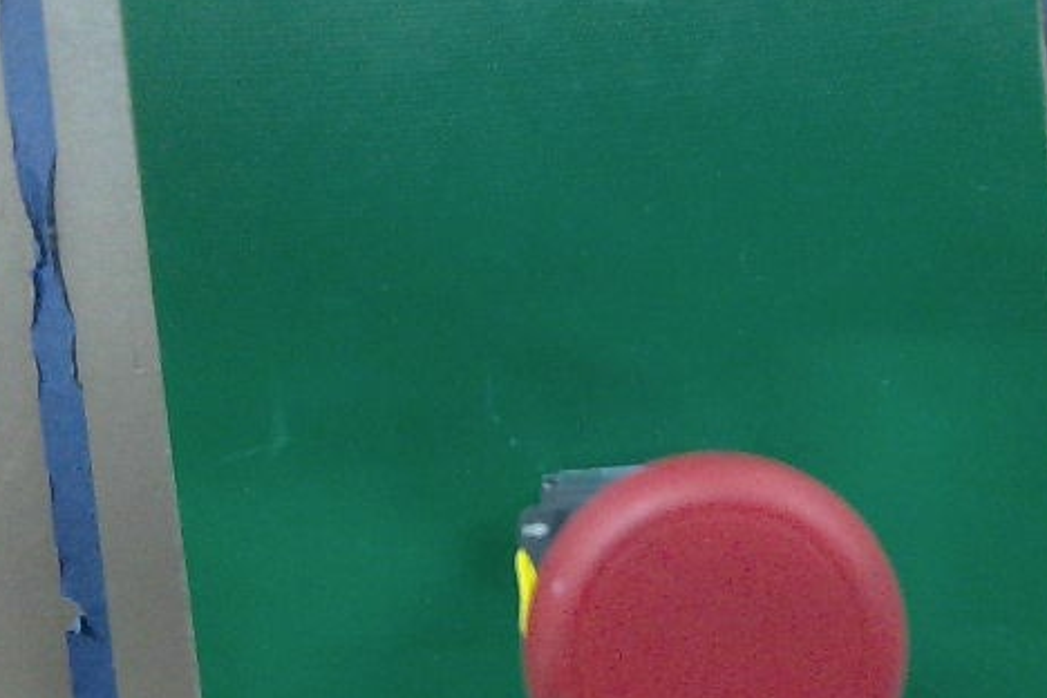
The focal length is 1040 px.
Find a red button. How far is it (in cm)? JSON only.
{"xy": [714, 647], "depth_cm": 13.0}
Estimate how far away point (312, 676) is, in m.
0.170
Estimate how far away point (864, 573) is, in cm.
13.3
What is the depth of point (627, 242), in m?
0.169
